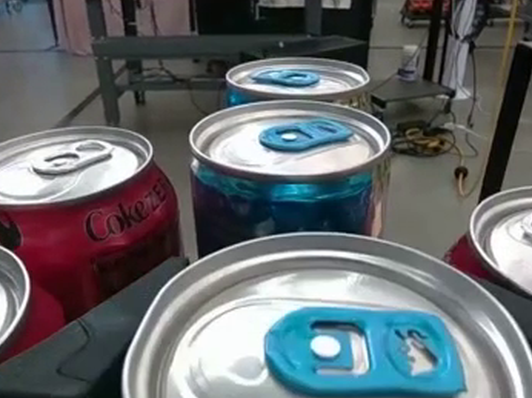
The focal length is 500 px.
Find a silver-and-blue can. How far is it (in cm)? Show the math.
Position in the image: (305, 79)
Edges: (226, 80), (367, 84)
Apparent size = sqrt((367 - 226)^2 + (84 - 80)^2) = 141 px
Actual size: about 5.0 cm
Distance from the camera = focal length * actual size / apparent size = 500 * 5.0 / 141 = 17.7 cm
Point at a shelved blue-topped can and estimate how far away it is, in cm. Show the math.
Position in the image: (291, 155)
Edges: (193, 183), (390, 161)
Apparent size = sqrt((390 - 193)^2 + (183 - 161)^2) = 198 px
Actual size: about 4.8 cm
Distance from the camera = focal length * actual size / apparent size = 500 * 4.8 / 198 = 12.1 cm
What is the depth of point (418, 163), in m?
2.536
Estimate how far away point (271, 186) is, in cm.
11.0
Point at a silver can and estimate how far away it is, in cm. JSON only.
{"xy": [331, 363], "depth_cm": 5.9}
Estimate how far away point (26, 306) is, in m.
0.087
